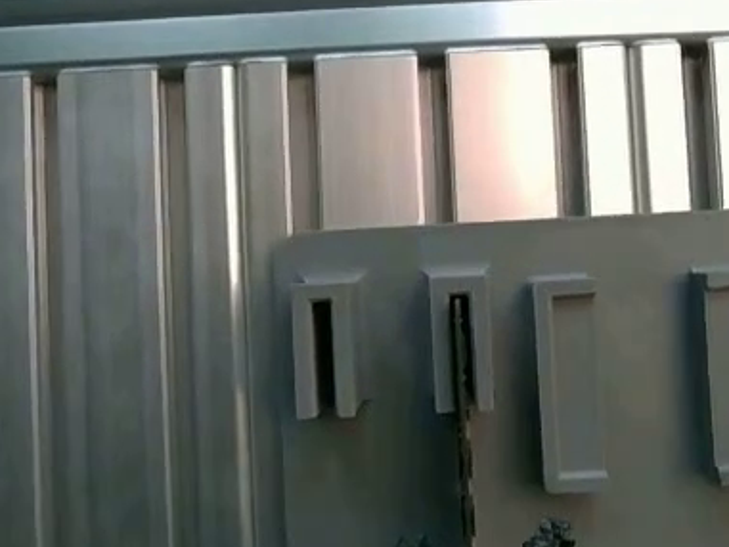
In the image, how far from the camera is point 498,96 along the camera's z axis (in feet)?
0.724

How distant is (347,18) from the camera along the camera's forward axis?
8.80 inches

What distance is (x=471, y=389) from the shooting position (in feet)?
0.660

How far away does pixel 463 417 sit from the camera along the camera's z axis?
0.653ft

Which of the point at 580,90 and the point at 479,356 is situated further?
the point at 580,90

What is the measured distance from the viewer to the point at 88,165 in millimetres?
233

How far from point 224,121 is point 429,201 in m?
0.066

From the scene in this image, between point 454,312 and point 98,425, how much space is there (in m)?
0.114

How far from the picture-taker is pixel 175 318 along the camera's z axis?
0.231m

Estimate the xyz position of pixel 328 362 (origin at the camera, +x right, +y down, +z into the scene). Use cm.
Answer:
(-0.9, 2.4, 20.6)

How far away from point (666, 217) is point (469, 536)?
0.345 ft

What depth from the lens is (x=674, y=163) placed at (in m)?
0.217

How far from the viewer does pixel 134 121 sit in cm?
23.1

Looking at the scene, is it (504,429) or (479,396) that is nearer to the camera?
(479,396)

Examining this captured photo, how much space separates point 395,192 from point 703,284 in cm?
9.1

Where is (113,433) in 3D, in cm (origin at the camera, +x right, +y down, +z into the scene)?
(-7.4, 4.7, 23.2)

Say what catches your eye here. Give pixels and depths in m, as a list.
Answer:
- grey holder plate (645, 396): 0.214 m
- slot block (458, 337): 0.197 m
